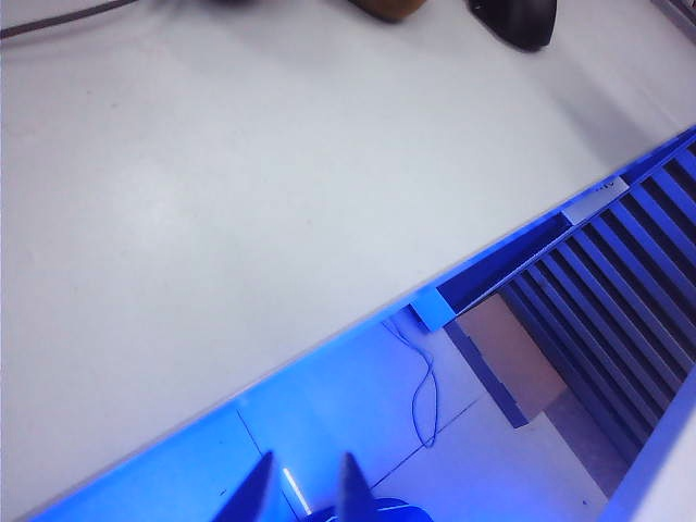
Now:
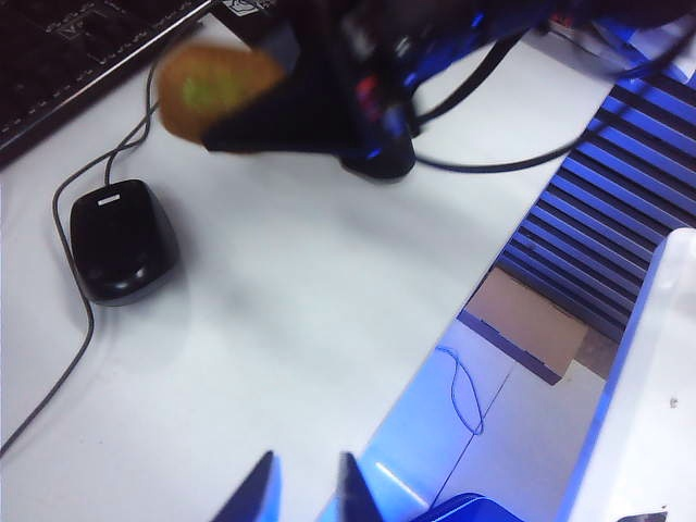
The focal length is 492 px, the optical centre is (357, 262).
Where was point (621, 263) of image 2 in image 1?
[628, 329]
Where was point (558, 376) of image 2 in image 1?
[524, 421]
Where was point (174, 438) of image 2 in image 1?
[212, 148]
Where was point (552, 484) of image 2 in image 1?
out of view
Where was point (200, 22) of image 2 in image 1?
out of view
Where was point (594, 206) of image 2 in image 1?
[626, 260]
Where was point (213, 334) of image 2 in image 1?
[293, 76]
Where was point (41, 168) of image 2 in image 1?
out of view
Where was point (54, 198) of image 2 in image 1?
out of view
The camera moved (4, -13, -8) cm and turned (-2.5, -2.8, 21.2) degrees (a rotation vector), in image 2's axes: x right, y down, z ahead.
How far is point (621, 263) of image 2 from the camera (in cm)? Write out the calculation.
Same point in image 1: (628, 329)
Lens distortion: small
Corrected for the turn = (628, 329) rotated by (2.5, 2.8, -21.2) degrees = (662, 200)
Shift in y = 200 − 263 = -63 px
Pixels from centre = 200 − 262 = -62 px
Depth = (focal length × move down − pixels from centre × move ahead) ÷ shift = (492 × (-13) − (-62) × (-8)) ÷ (-63) = (-6396 − 496) ÷ (-63) = -6892 ÷ (-63) = 109.4 cm
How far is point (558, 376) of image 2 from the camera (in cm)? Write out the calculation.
Same point in image 1: (524, 421)
Lens distortion: small
Corrected for the turn = (524, 421) rotated by (2.5, 2.8, -21.2) degrees = (592, 325)
Shift in y = 325 − 376 = -51 px
Pixels from centre = 325 − 262 = 63 px
Depth = (focal length × move down − pixels from centre × move ahead) ÷ shift = (492 × (-13) − 63 × (-8)) ÷ (-51) = (-6396 − (-504)) ÷ (-51) = -5892 ÷ (-51) = 115.5 cm
